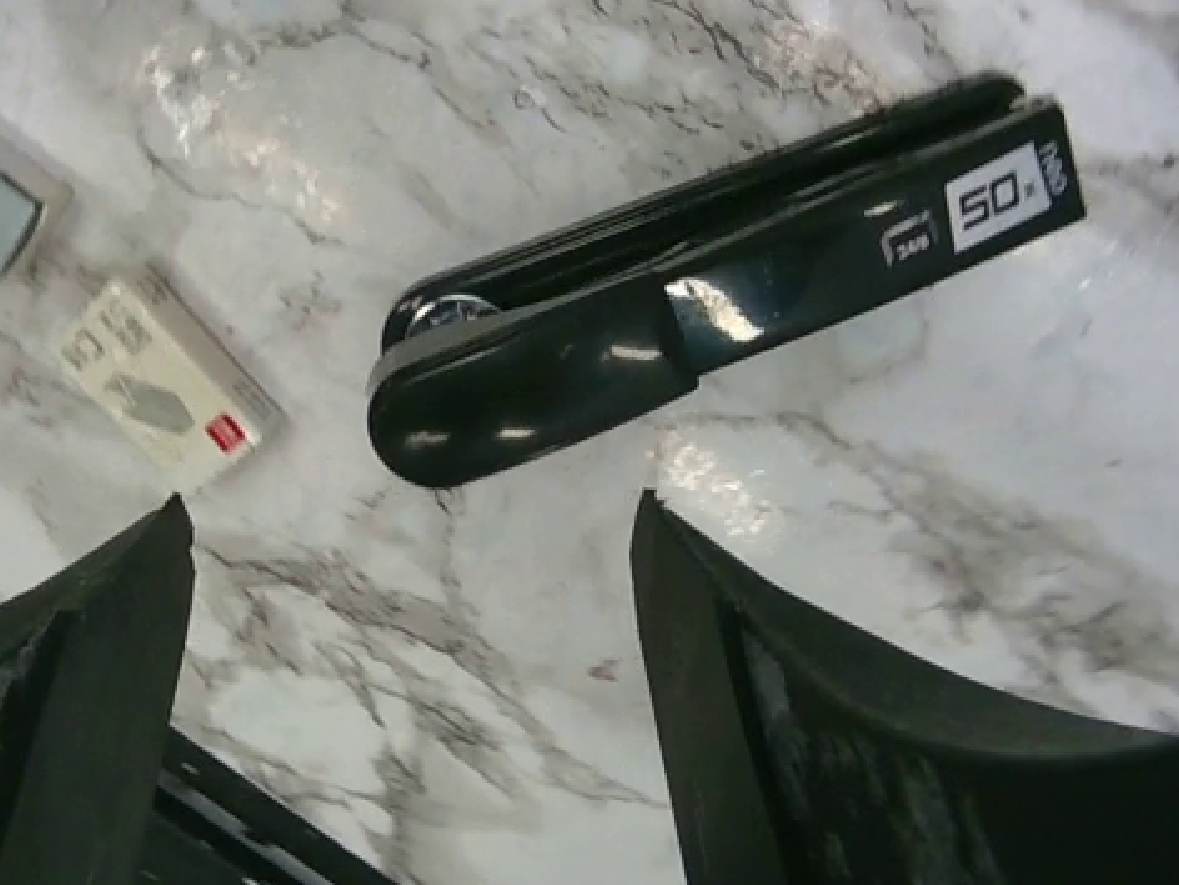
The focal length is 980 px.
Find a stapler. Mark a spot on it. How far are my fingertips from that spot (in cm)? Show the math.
Where the fingertips would meet: pixel (411, 525), depth ≈ 14.9 cm
Stapler: pixel (535, 346), depth ≈ 18.6 cm
Forward = object depth - fingertip depth = 18.6 - 14.9 = 3.7 cm
Right of the fingertips ≈ 2.2 cm
Down from the fingertips ≈ -2.9 cm
Total distance = sqrt(forward^2 + right^2 + down^2) = sqrt(3.7^2 + 2.2^2 + (-2.9)^2) = 5.2 cm
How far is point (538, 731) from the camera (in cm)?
28.6
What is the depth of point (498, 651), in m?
0.28
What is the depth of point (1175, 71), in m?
0.20
